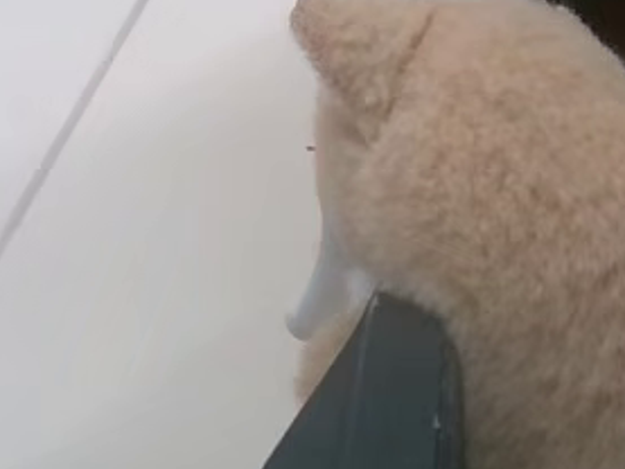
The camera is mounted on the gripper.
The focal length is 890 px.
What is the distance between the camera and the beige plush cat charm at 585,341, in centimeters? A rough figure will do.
Around 7 centimeters
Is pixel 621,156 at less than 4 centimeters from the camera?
Nope
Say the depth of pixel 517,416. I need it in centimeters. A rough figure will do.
Around 7 centimeters
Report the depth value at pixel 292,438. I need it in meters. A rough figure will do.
Around 0.07 meters
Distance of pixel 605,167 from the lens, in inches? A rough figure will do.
Around 3 inches
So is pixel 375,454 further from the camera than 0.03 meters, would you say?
Yep
